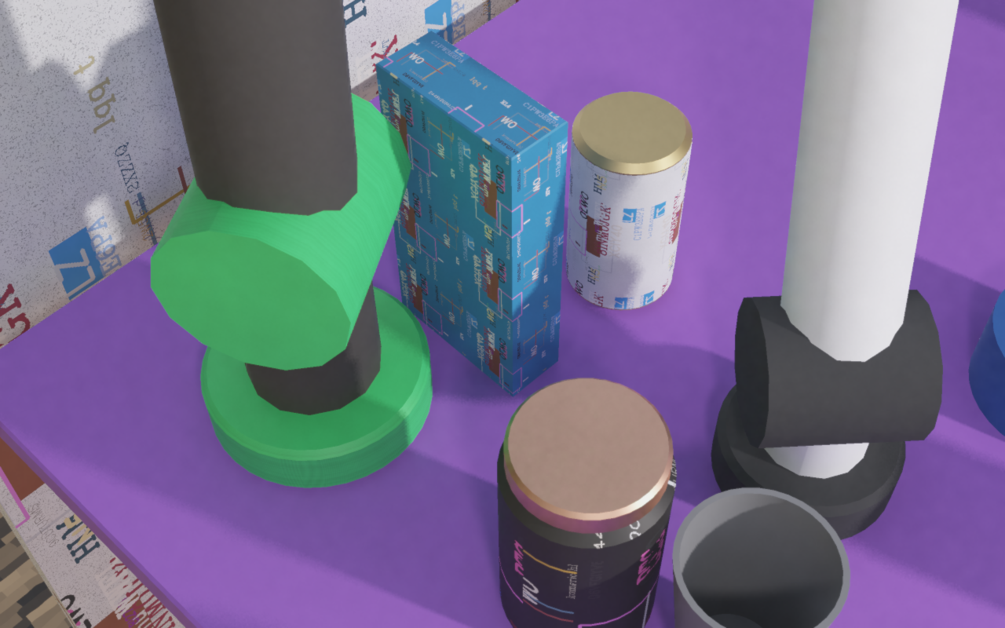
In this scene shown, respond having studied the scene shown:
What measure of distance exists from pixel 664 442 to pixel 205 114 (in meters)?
0.236

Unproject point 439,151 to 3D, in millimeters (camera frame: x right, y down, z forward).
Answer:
(-31, -81, 621)

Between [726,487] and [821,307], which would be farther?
[726,487]

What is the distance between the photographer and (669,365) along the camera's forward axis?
73.4 centimetres

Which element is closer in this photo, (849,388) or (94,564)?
(849,388)

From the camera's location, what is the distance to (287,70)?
0.494m

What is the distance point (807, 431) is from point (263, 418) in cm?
28.3

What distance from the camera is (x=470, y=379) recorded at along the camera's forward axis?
729mm

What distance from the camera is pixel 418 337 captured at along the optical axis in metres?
0.705

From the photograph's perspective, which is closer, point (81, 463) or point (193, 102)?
point (193, 102)

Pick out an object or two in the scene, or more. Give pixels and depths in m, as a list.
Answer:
- box [478, 209]: 0.625 m

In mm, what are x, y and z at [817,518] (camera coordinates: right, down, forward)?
(139, 90, 554)

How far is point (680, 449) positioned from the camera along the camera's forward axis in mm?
698

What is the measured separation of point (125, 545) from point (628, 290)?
0.316 meters

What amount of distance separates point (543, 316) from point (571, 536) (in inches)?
7.38

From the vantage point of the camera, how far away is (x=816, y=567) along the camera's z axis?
566mm

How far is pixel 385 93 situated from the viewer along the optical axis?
629 millimetres

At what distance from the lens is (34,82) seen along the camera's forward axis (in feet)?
2.295
